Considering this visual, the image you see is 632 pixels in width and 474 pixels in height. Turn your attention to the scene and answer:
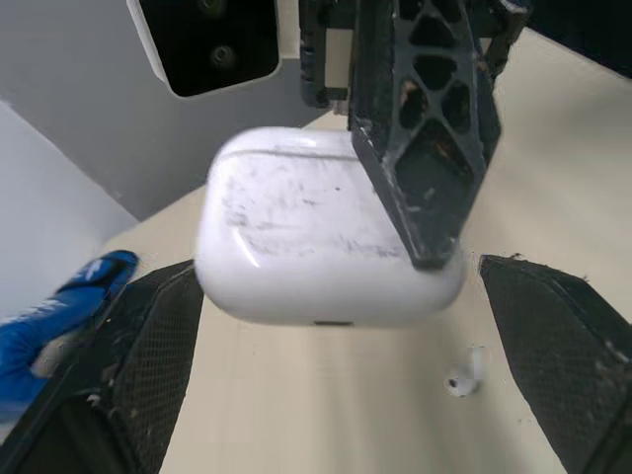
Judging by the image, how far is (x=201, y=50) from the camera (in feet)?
0.382

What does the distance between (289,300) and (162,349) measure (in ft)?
0.081

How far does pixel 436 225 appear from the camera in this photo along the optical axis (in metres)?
0.072

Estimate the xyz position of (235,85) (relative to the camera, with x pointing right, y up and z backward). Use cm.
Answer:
(-2.7, 5.0, -12.8)

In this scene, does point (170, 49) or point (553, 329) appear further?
point (170, 49)

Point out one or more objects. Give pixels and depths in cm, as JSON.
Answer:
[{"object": "case", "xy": [326, 252], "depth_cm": 7.5}]

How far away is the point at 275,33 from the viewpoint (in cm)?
12.3

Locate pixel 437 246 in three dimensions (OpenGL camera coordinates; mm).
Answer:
(23, -2, -72)

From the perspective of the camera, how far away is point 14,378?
1.140 feet

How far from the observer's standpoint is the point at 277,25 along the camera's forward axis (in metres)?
0.121

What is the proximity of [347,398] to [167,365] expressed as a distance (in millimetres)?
193

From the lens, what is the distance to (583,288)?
71 mm

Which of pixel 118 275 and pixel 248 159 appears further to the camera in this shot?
pixel 118 275

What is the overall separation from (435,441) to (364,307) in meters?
0.157

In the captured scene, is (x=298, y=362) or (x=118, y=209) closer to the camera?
(x=298, y=362)

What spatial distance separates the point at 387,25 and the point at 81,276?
0.562m

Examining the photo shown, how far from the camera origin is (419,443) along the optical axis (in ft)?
0.652

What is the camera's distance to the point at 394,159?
71 mm
